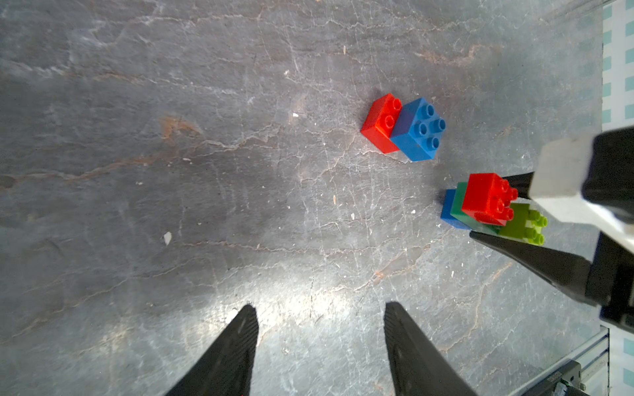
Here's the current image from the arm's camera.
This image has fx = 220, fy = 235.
(1) Pixel (422, 24) — depth, in cm? A rough figure will do. Return JSON.
Solution: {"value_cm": 22}
(2) Q: distance between pixel (262, 70) and pixel (207, 267), in cm? A rough figure will do. Return JSON.
Solution: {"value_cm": 12}
(3) What is the distance between the camera and pixel (56, 52), in cm? A rough figure will do. Return JSON.
Solution: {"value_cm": 10}
